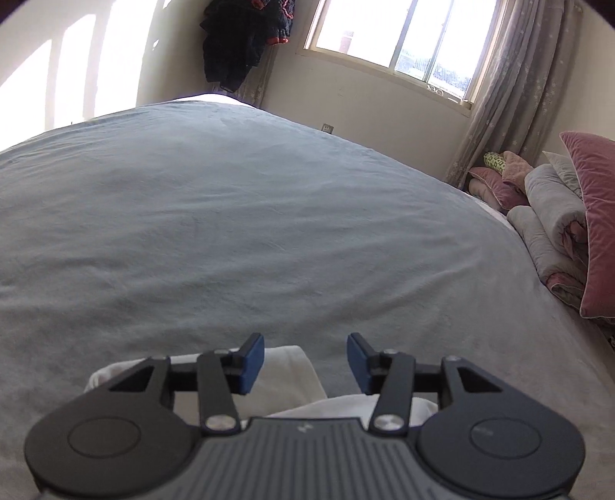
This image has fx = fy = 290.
What distance separates the spot at pixel column 270, row 82 from the camera?
1. 1.9 metres
2. 0.6 metres
3. 3.4 metres
4. 1.1 metres
1.
What's the z-distance of the spot at pixel column 325, row 313 from the camera? Round it.
0.3 metres
distance camera the spot at pixel column 503, row 177
1. 1.3 metres
2. 0.6 metres
1.
which is nearer, the spot at pixel column 501, row 176 or the spot at pixel column 349, row 246
1. the spot at pixel column 501, row 176
2. the spot at pixel column 349, row 246
2.
In terms of depth, which comes first from the camera: the spot at pixel column 462, row 477 or the spot at pixel column 264, row 75?
1. the spot at pixel column 462, row 477
2. the spot at pixel column 264, row 75
1.
How far is the spot at pixel column 349, row 246 to the spot at pixel column 501, row 176?
1. 0.8 metres
2. 1.6 metres
3. 0.5 metres
4. 2.9 metres
2.
